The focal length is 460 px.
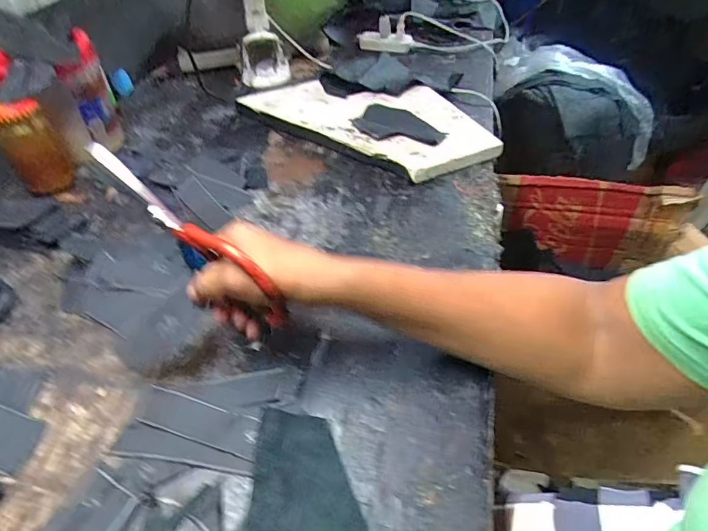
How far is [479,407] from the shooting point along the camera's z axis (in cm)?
35.5

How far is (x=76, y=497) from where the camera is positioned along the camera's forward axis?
314 millimetres

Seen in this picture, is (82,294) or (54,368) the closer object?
(54,368)

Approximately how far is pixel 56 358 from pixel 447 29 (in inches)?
32.93

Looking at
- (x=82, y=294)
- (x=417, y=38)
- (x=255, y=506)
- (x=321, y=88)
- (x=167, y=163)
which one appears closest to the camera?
(x=255, y=506)

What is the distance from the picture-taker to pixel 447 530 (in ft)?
0.962

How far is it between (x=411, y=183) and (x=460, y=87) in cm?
27.5

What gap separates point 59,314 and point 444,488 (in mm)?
385

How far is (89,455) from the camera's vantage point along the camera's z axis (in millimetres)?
342

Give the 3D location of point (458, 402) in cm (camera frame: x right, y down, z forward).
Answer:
(8.2, 10.7, 35.9)

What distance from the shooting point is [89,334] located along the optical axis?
42.2 cm

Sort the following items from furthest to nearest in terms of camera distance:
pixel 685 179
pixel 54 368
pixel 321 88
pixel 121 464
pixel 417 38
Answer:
1. pixel 685 179
2. pixel 417 38
3. pixel 321 88
4. pixel 54 368
5. pixel 121 464

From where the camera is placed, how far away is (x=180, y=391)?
1.221 feet

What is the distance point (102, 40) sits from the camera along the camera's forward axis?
764mm

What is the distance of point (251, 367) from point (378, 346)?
11.0 cm

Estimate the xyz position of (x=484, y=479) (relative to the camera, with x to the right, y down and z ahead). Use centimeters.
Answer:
(9.0, 14.8, 31.6)

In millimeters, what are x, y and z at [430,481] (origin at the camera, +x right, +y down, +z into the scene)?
(53, 149, 315)

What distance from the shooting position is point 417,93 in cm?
69.1

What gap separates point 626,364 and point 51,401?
44.6 cm

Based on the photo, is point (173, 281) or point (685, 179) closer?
point (173, 281)

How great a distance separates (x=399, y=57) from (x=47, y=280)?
2.209 feet

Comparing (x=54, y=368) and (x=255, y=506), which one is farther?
(x=54, y=368)

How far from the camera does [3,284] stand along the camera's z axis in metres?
0.462
